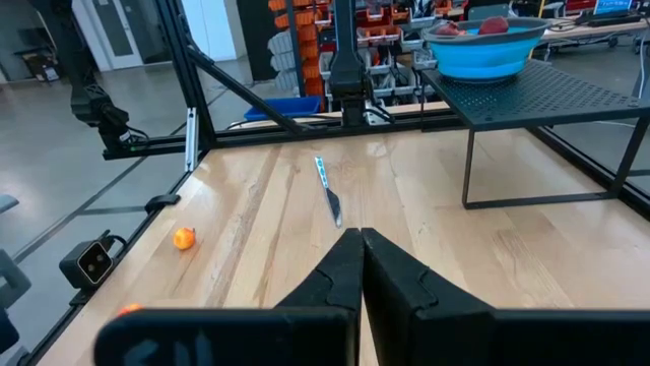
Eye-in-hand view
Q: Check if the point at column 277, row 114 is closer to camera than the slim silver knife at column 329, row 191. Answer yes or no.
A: No.
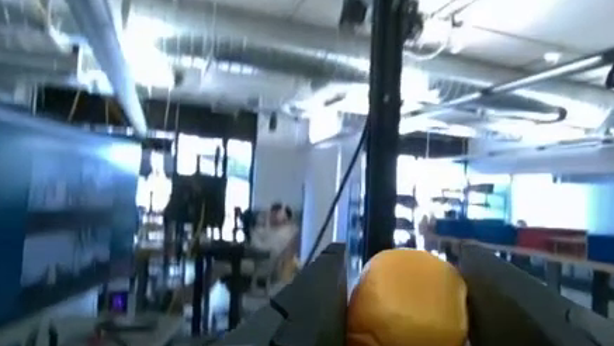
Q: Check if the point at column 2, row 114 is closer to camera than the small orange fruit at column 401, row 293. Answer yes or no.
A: No.
